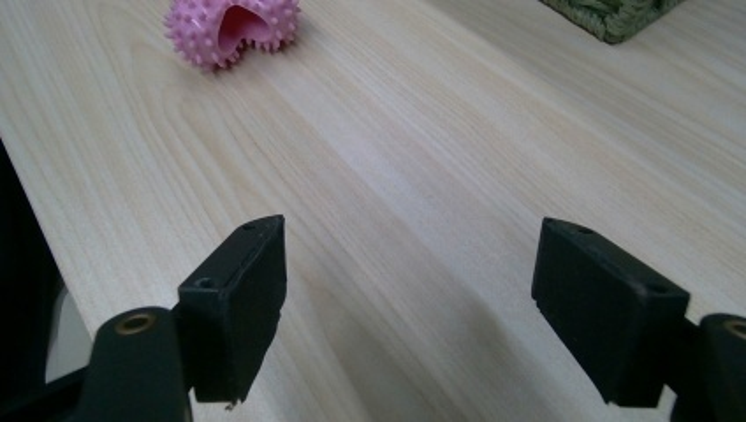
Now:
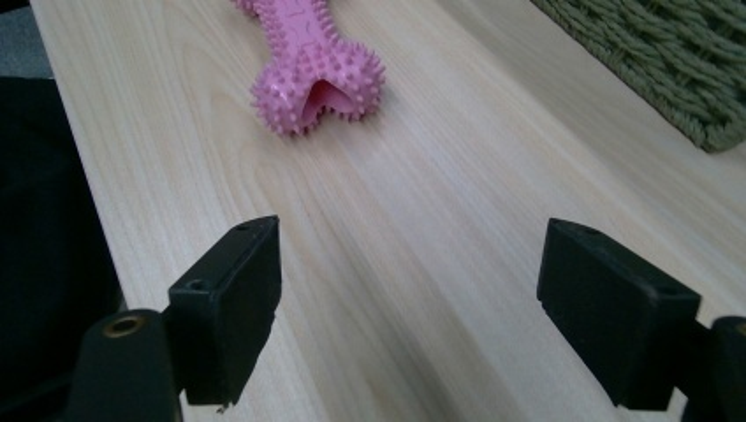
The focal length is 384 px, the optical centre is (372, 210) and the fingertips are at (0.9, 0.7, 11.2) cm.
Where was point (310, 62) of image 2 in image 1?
out of view
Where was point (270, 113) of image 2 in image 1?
[184, 41]
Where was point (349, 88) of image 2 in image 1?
[261, 10]
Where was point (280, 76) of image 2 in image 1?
[190, 2]
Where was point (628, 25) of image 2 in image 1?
out of view
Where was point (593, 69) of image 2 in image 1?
out of view
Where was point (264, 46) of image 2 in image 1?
out of view
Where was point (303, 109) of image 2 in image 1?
[218, 35]
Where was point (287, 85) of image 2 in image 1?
[198, 9]
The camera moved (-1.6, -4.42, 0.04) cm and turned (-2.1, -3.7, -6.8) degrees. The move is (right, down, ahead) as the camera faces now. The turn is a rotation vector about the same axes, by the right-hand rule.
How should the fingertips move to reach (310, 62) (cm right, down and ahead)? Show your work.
Match in image 1: out of view, so can't triangulate
Depth by eye: about 16.3 cm
Right of the camera = (x - centre x) * depth / focal length = (310 - 372) * 16.3 / 384 = -2.6 cm
Down from the camera = (y - centre y) * depth / focal length = (62 - 210) * 16.3 / 384 = -6.3 cm
From the fingertips = (right, down, depth) - fingertips = (-2.6, -6.3, 16.3) - (0.9, 0.7, 11.2) = (-3.5, -7.0, 5.1) cm
Would the fingertips close on that exact spot? no
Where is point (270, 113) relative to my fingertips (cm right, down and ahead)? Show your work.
Match in image 1: (184, 41)
Lens distortion: small
With the camera's turn undone = (184, 41) rotated by (2.1, 3.7, 6.8) degrees = (232, 9)
Shift in y = 9 - 113 = -104 px
Pixels from centre = 9 - 210 = -201 px
Depth = (focal length * move down - pixels from centre * move ahead) / shift = (384 * (-4.42) - (-201) * 0.04) / (-104) = (-1697.28 - (-8.04)) / (-104) = -1689.24 / (-104) = 16.2 cm
Right of the camera = (x - centre x) * depth / focal length = (270 - 372) * 16.2 / 384 = -4.3 cm
Down from the camera = (y - centre y) * depth / focal length = (113 - 210) * 16.2 / 384 = -4.1 cm
From the fingertips = (right, down, depth) - fingertips = (-4.3, -4.1, 16.2) - (0.9, 0.7, 11.2) = (-5.2, -4.8, 5.0) cm
Would the fingertips close on that exact spot? no
